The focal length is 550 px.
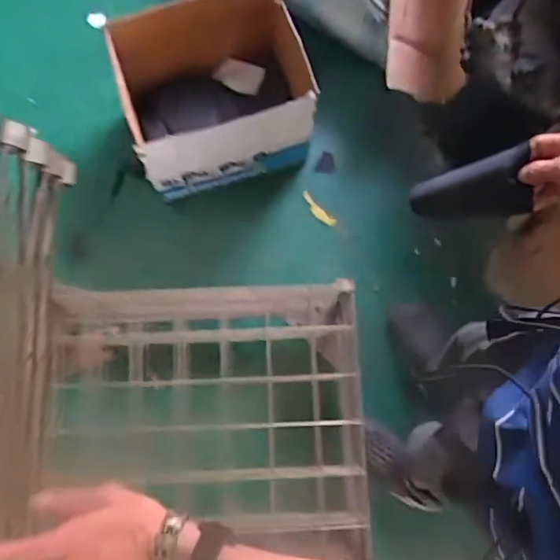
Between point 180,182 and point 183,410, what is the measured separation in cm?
60.0

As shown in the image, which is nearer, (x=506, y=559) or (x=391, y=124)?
(x=506, y=559)

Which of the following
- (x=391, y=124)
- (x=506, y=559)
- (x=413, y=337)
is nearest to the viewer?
(x=506, y=559)

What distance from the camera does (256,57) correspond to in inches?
61.56

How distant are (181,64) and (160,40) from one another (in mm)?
106

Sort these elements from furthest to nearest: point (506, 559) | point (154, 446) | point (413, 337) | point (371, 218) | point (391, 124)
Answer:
point (391, 124), point (371, 218), point (413, 337), point (154, 446), point (506, 559)

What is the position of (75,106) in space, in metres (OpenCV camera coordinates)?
(-0.617, -0.525, 1.654)

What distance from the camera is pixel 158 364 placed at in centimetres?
146.7

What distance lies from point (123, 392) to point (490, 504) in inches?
35.37

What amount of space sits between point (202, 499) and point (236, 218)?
2.729 ft

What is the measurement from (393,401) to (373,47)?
100.3 cm

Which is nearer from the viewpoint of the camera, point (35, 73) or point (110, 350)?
point (110, 350)

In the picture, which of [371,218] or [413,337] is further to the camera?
[371,218]

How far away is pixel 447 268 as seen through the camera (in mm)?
1513

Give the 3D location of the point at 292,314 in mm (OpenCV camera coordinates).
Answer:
(31, 87, 1389)

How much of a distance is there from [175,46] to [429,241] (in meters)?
0.864

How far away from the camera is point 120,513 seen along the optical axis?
1.493 feet

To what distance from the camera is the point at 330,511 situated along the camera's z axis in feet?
4.128

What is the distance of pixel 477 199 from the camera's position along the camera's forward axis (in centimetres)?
71.5

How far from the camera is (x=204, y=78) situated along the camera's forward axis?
5.163 feet

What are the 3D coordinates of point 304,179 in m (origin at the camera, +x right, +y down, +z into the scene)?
(0.073, -0.296, 1.614)

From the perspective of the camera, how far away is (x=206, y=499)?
1.210 m

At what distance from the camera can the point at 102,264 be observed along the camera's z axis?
157.4 cm
